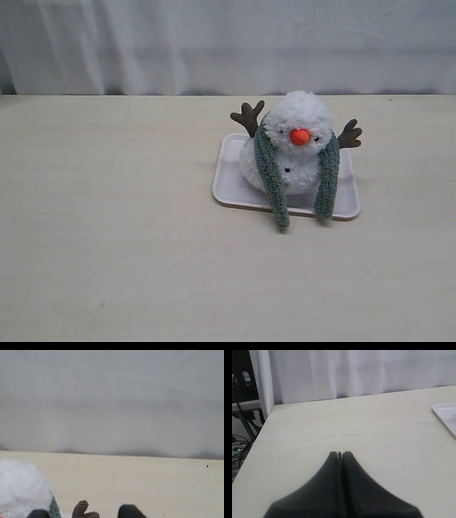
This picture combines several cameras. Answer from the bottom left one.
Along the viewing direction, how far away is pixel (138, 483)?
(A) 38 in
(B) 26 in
B
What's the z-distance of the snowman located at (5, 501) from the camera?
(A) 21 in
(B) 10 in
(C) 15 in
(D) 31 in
C
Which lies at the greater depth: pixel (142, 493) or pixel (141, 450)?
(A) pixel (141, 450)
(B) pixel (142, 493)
A
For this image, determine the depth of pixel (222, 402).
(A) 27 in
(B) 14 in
A
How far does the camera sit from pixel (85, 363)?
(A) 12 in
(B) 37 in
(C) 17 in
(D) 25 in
D
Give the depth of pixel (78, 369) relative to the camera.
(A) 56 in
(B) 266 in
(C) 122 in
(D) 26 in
D
